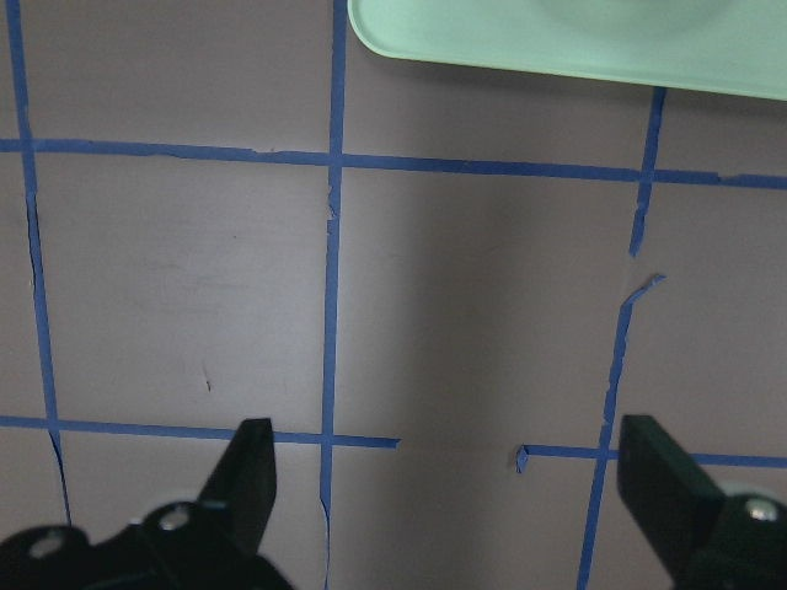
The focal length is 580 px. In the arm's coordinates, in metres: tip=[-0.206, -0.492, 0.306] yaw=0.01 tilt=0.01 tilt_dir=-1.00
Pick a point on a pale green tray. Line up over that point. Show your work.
Pale green tray: pixel (717, 46)
Going straight down, the gripper lands at: (424, 259)
Offset right in the image ≈ 0.212 m
Offset up in the image ≈ 0.152 m
Image right, in the arm's axes = (cos(yaw), sin(yaw)) = (cos(0.01), sin(0.01)) = (1.000, 0.010)
Image up, in the arm's axes = (-sin(yaw), cos(yaw)) = (-0.010, 1.000)
Move = offset right × image right + offset up × image up = 0.212 × (1.000, 0.010) + 0.152 × (-0.010, 1.000) = (0.210, 0.154) m
Goal = tip + move = (-0.206, -0.492) + (0.210, 0.154) = (0.004, -0.338) m
Distance to move = √(0.210² + 0.154²) = 0.260 m
Lined up before moving (within 0.02 m)? 0.260 ≥ 0.02, so no
